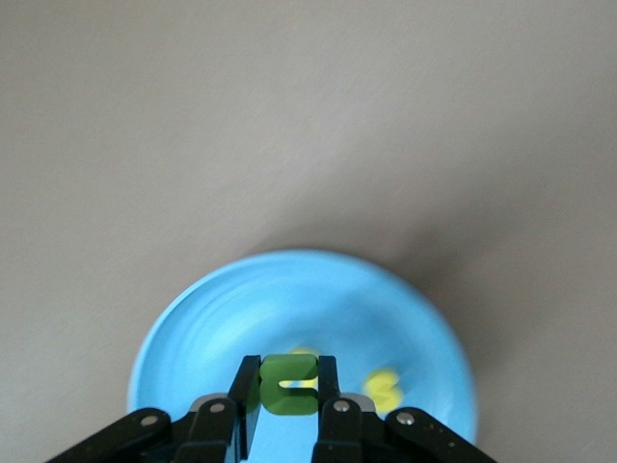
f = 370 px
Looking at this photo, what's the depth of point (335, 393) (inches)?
5.1
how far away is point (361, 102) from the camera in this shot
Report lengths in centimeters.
21.4
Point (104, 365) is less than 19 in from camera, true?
Yes
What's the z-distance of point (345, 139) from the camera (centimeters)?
21.7
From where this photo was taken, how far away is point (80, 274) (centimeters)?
23.5
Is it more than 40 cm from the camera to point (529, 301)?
No
